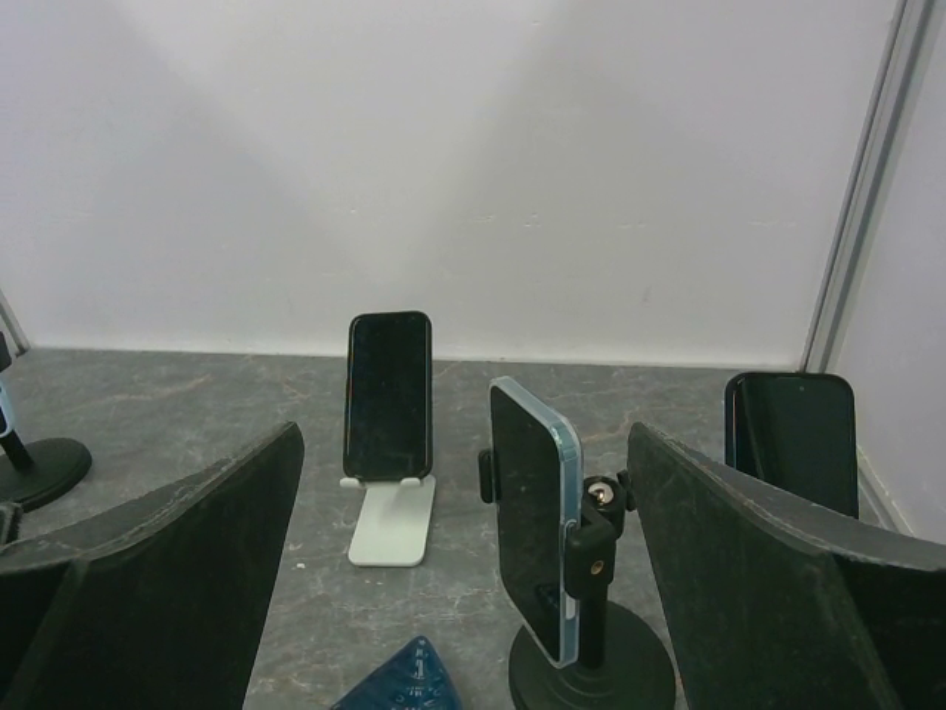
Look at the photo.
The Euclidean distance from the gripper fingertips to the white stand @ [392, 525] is 40.2 centimeters.
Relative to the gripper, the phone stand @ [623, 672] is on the right.
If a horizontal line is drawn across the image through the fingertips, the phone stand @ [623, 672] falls below it.
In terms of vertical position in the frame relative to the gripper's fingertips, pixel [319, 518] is further down.
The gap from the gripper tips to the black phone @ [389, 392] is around 35.9 centimeters.
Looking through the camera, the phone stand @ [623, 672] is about 38.3 centimeters away.
